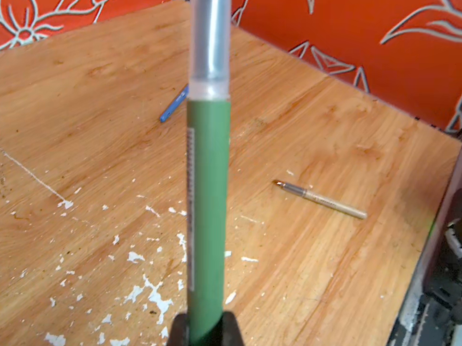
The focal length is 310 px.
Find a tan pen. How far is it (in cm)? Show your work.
Location: (320, 200)
Endpoints: (274, 181), (366, 217)
Apparent span = sqrt((366 - 274)^2 + (217 - 181)^2) = 99 px
Real span: about 12.5 cm
Depth = focal length * real span / apparent span = 310 * 12.5 / 99 = 39.1 cm
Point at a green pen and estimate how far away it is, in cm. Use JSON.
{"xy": [207, 197], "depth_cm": 8.3}
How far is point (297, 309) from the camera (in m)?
0.320
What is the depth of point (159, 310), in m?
0.304
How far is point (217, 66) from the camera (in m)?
0.078
